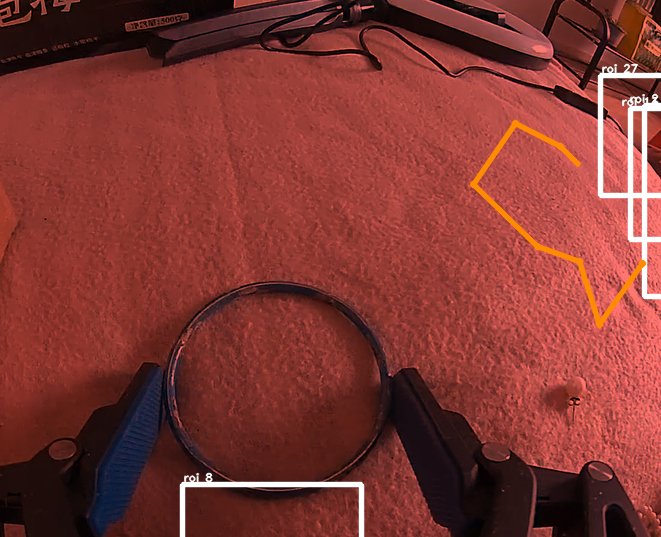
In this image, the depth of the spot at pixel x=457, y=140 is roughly 21.2 centimetres.
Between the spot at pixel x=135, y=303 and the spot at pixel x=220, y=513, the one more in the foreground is the spot at pixel x=220, y=513.
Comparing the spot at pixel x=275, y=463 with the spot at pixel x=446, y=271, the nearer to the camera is the spot at pixel x=275, y=463.
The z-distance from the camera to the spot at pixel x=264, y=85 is 21.2 centimetres.
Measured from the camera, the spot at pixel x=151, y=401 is 9.4 centimetres away.
